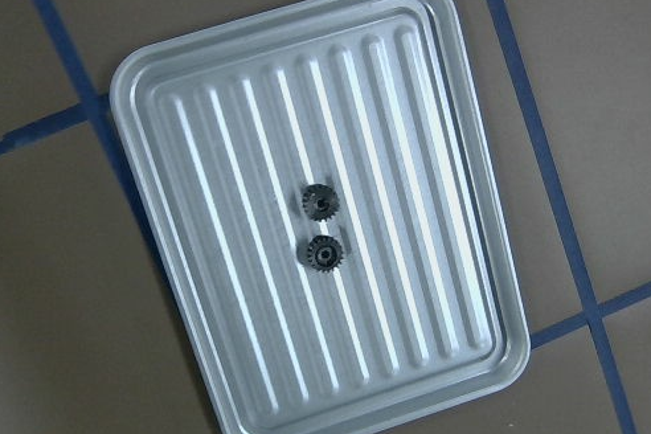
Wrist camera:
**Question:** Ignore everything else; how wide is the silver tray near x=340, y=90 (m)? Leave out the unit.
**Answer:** 0.202

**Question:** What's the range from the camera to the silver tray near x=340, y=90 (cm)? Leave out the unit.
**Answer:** 35.7

